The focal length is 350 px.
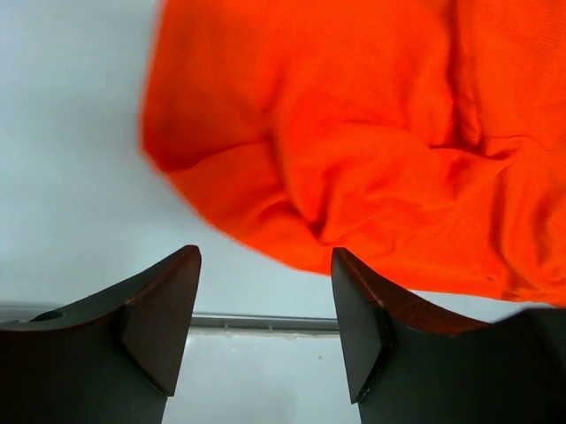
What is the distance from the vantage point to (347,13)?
7.10 inches

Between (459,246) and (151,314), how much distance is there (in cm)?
31.2

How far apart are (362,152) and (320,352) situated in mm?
299

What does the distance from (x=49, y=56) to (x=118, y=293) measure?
15.9 cm

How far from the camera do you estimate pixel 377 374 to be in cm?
8.2

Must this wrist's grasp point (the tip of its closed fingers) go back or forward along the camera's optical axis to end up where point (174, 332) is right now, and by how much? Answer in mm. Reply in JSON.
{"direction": "back", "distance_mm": 32}

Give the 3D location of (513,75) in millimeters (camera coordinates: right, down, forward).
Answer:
(150, -89, 217)

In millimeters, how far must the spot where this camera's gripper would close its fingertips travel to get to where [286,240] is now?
135

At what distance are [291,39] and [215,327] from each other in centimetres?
29.9

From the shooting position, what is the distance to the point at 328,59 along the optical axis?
7.69 inches

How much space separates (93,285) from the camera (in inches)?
11.94

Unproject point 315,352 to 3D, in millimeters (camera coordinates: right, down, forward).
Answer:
(49, 173, 439)

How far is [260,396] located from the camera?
19.66 inches

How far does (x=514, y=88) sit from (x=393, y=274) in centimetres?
19.2

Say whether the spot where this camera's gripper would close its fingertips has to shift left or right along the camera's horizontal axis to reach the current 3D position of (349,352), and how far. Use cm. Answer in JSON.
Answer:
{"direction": "right", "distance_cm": 2.9}

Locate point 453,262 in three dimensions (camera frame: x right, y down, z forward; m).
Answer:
(0.177, 0.048, 0.346)

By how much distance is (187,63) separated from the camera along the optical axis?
0.191 m

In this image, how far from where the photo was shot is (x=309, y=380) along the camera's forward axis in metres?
0.491

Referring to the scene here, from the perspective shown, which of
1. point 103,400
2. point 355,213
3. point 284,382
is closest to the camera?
point 103,400

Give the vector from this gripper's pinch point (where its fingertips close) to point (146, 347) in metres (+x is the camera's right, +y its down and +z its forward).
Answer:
(-0.030, 0.019, -0.056)

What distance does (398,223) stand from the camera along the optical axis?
11.53 inches

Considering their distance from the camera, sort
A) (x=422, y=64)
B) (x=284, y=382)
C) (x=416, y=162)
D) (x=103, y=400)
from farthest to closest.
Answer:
(x=284, y=382), (x=416, y=162), (x=422, y=64), (x=103, y=400)

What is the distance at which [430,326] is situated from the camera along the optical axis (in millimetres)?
65

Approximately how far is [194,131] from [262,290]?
18.4 centimetres

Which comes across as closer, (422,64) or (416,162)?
(422,64)

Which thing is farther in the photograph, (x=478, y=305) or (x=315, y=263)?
(x=478, y=305)

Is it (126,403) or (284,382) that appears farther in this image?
(284,382)
